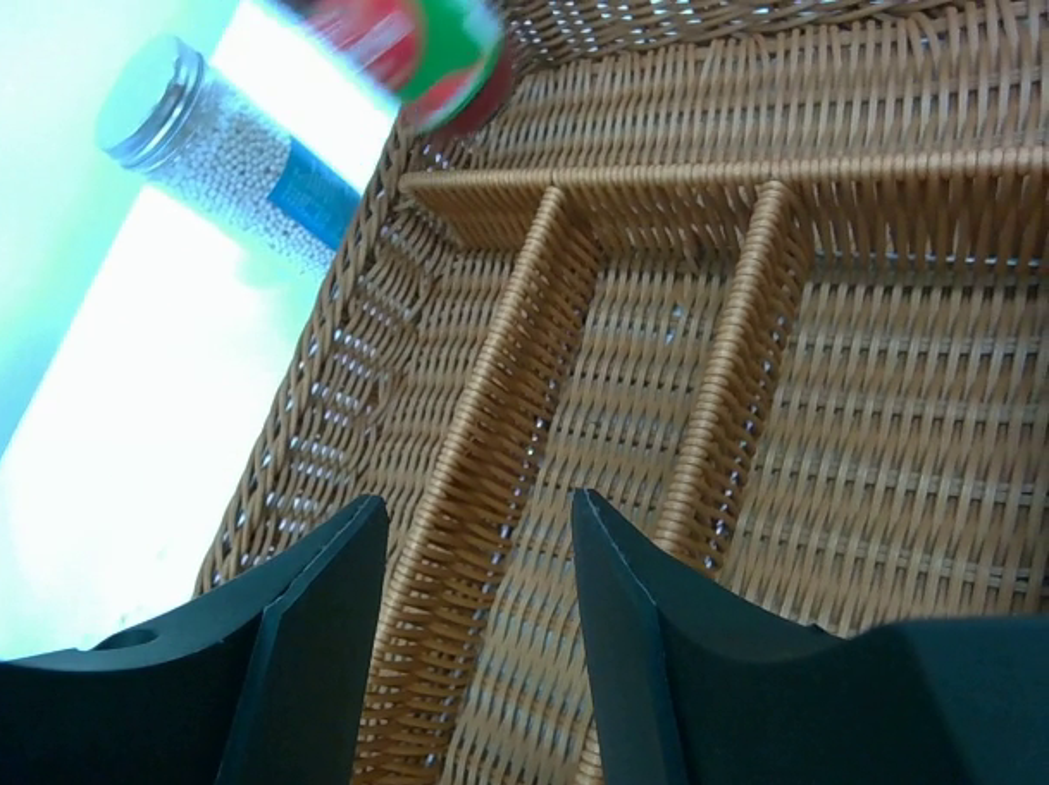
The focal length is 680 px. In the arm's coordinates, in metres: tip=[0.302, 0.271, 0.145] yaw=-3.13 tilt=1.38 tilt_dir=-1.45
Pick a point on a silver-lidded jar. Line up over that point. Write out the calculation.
Silver-lidded jar: pixel (178, 124)
Spot straight below the gripper: (660, 601)
Offset right in the picture ≈ -0.134 m
Offset up in the picture ≈ 0.187 m
Picture right, in the arm's axes = (cos(yaw), sin(yaw)) = (cos(-3.13), sin(-3.13)) = (-1.000, -0.012)
Picture up, in the arm's axes = (-sin(yaw), cos(yaw)) = (0.012, -1.000)
Move = offset right × picture right + offset up × picture up = -0.134 × (-1.000, -0.012) + 0.187 × (0.012, -1.000) = (0.136, -0.185) m
New position = tip + move = (0.302, 0.271) + (0.136, -0.185) = (0.438, 0.086) m
Distance to move = √(0.136² + (-0.185)²) = 0.230 m
Lined up to begin with (within 0.02 m)? 0.230 ≥ 0.02, so no
